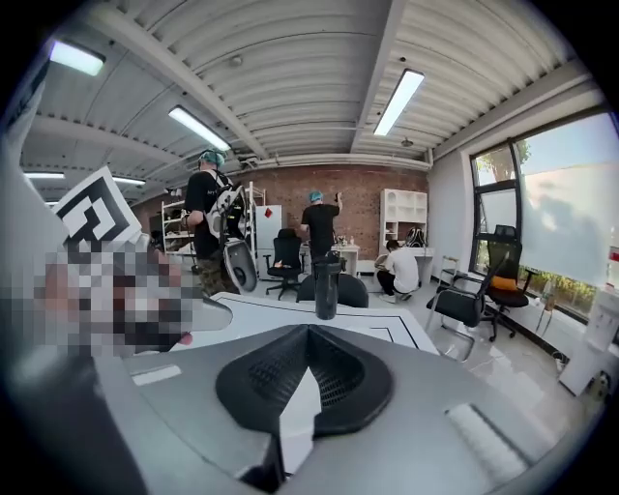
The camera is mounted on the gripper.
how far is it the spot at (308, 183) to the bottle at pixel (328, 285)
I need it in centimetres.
roughly 309.1 centimetres
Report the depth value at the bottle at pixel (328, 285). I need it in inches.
roughly 16.2 inches
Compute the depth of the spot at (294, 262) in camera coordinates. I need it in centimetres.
roughly 248.7 centimetres
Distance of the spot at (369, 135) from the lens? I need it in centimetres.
roughly 219.4 centimetres
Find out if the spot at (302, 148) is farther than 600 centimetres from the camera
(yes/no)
no
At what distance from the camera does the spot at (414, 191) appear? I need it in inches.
roughly 101.0 inches
